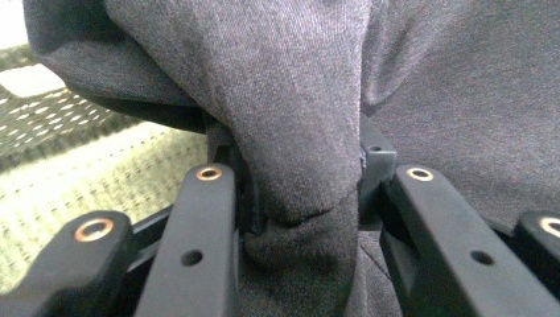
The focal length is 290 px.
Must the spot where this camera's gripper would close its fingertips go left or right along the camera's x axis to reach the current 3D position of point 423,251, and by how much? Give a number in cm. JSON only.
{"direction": "right", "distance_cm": 2.6}

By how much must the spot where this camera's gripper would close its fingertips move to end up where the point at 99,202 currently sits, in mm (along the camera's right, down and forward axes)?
(-139, 37, 104)

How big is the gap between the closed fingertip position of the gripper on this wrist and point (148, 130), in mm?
176

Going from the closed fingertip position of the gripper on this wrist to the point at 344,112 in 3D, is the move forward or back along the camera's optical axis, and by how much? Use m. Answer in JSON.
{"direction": "back", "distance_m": 0.029}

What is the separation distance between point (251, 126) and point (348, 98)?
0.092ft

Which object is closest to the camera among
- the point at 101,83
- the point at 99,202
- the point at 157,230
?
the point at 157,230

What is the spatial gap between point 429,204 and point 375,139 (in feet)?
0.089

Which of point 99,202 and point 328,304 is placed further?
point 99,202

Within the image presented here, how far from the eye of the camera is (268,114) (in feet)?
0.245

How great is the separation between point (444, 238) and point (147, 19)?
9.1 cm

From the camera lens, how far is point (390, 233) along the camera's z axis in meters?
0.084

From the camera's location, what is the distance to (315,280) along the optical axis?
8.2 cm

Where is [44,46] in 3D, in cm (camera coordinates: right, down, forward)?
(-7.8, -3.7, 9.4)

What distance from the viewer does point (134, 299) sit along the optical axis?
65 millimetres

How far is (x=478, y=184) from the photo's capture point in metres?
0.147

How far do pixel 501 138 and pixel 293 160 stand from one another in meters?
0.131

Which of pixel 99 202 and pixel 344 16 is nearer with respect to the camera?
pixel 344 16

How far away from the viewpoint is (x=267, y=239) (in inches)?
3.19

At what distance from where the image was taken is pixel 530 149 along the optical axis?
0.142 m

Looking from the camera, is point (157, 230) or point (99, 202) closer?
point (157, 230)

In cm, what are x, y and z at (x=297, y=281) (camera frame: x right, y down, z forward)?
(0.5, 3.5, 8.2)

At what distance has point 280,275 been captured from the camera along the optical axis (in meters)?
0.083

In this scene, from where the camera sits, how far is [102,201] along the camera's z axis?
0.698 feet

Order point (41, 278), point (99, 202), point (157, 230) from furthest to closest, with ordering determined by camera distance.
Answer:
point (99, 202)
point (157, 230)
point (41, 278)

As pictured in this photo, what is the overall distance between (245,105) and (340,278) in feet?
0.182

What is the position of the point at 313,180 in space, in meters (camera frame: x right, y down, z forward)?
(0.009, 0.006, 0.076)
